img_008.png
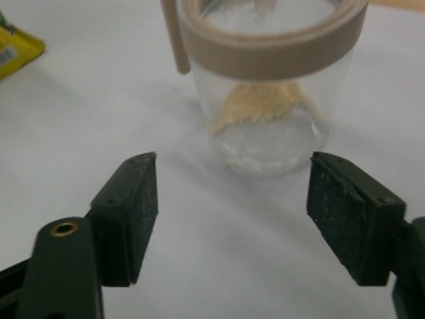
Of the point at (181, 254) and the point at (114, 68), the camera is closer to the point at (181, 254).
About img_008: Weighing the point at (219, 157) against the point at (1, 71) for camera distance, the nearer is the point at (219, 157).
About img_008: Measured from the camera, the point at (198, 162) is 19.1 centimetres away.
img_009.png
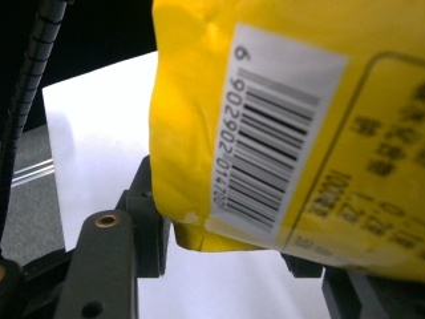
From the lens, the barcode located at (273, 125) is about 4.9 centimetres away.
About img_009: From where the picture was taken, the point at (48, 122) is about 30.6 centimetres away.
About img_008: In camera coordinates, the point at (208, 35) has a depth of 11.1 centimetres.
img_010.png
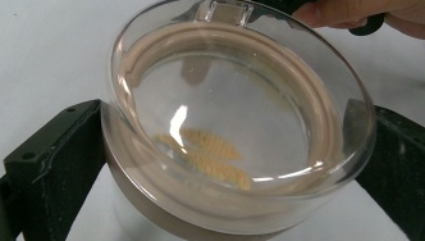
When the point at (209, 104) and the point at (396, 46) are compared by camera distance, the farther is the point at (396, 46).
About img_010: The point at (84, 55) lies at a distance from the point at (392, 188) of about 20.0 centimetres.
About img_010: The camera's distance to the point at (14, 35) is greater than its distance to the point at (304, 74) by 9.4 centimetres.
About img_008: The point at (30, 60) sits 29.0 centimetres from the camera.
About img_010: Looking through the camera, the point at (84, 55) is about 20.1 centimetres away.
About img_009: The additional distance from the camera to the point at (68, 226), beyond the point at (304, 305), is 4.6 centimetres.
